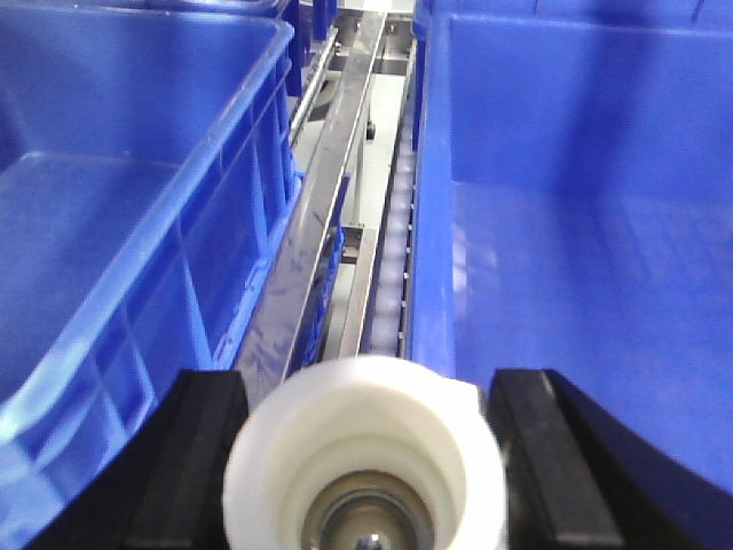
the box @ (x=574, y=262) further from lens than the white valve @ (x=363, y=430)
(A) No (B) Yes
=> (B)
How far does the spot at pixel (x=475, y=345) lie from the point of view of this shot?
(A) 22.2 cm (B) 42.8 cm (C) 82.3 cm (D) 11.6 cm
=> (B)
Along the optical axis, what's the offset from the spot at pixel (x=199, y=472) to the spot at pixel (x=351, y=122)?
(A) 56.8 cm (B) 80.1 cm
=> (A)
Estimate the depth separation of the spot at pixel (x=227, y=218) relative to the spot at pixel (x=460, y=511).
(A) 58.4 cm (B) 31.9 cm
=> (B)
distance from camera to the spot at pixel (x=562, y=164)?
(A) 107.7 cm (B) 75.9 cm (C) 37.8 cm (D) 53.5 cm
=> (D)
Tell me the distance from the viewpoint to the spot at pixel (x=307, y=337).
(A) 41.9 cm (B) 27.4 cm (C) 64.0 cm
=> (A)
